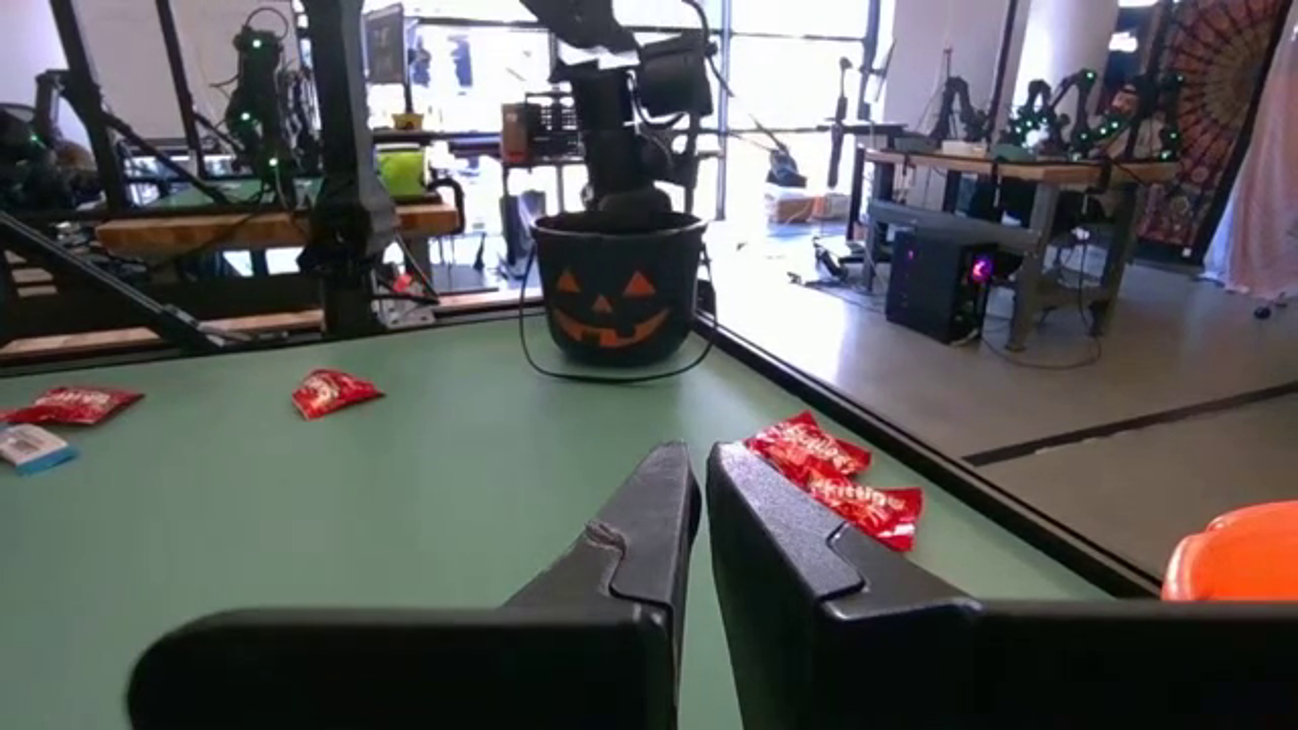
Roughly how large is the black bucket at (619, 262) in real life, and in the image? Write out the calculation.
Real size ≈ 13.7 cm
Edges: (542, 289), (694, 289)
Apparent size = 694 − 542 = 152 px
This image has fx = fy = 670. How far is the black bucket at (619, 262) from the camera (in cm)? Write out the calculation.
Depth = focal length × real size / apparent size = 670 × 13.7 / 152 = 60.4 cm
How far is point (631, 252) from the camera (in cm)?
55.1
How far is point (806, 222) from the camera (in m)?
4.538
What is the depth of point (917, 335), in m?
3.296
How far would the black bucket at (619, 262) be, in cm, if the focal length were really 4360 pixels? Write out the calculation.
Depth = focal length × real size / apparent size = 4360 × 13.7 / 152 = 393.0 cm
